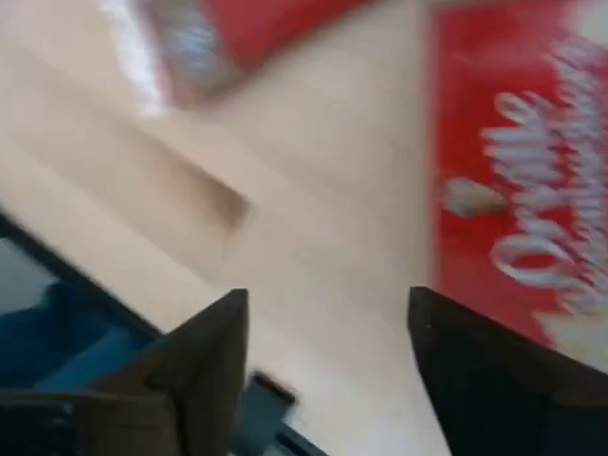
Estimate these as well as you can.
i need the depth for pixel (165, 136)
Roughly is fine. 17 cm
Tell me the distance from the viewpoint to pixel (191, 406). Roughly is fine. 6 cm
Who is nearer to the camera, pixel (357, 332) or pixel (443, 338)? Pixel (443, 338)
